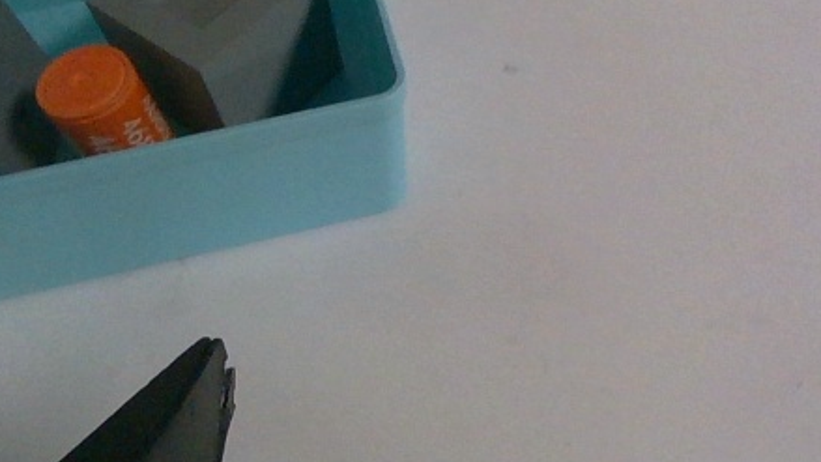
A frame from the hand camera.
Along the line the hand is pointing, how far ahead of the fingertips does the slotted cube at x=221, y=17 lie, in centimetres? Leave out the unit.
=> 29.9
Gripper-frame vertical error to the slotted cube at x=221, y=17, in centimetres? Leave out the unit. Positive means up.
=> -5.2
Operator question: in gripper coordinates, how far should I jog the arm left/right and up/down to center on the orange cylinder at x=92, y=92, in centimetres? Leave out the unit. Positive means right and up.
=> -17.6, -7.5
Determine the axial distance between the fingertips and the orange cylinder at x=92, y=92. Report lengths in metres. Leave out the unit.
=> 0.256
